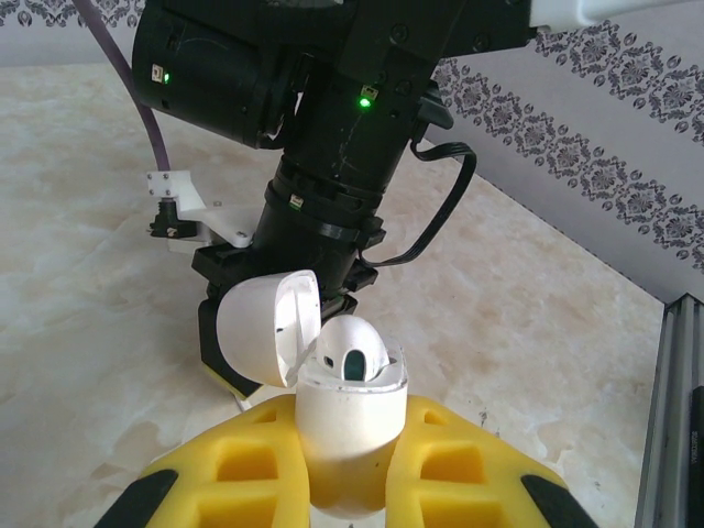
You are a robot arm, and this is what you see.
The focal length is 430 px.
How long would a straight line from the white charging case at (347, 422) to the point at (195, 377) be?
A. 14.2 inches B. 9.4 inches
B
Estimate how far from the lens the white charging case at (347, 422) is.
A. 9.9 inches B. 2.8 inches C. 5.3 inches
B
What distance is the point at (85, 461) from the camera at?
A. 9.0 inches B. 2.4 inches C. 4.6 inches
A
